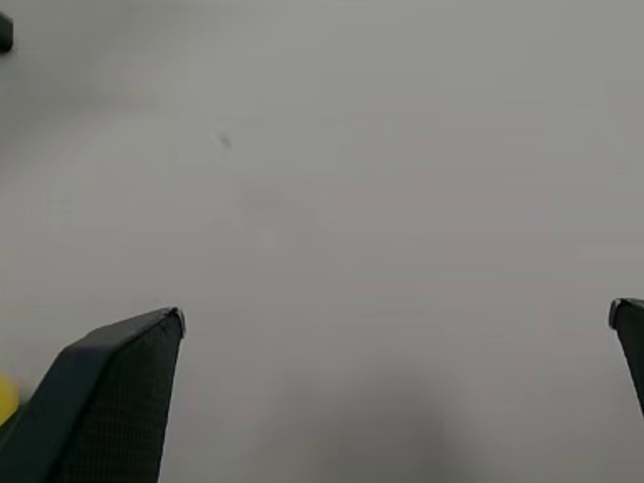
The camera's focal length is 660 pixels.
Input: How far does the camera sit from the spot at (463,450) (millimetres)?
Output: 129
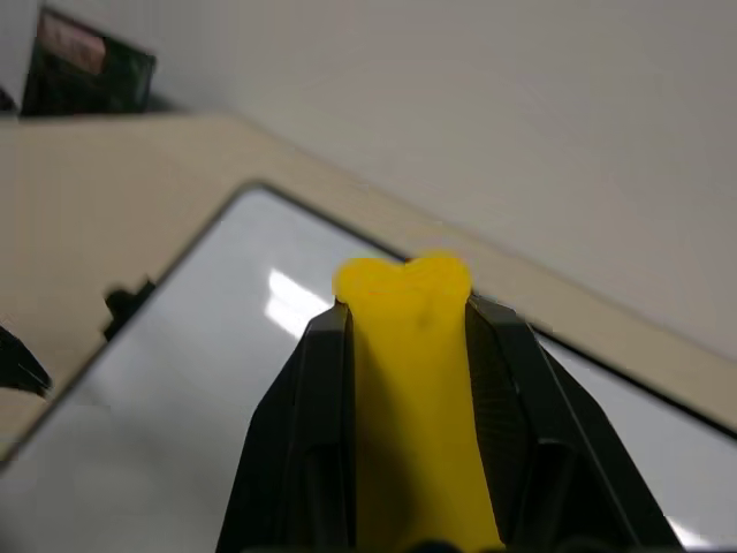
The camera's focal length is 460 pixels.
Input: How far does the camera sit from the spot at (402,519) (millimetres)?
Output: 84
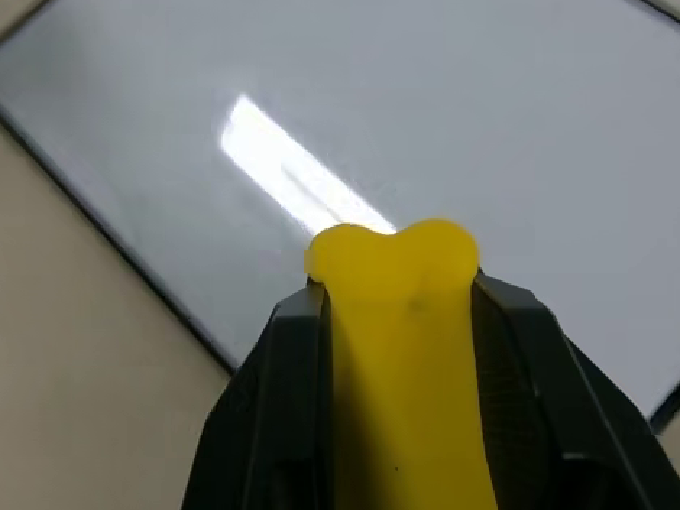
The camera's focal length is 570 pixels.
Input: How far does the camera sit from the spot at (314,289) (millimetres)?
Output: 97
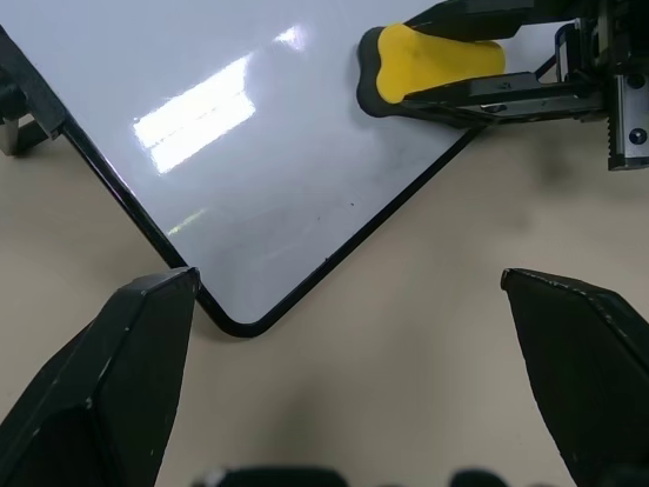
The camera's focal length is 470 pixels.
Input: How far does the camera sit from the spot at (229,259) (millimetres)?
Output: 140
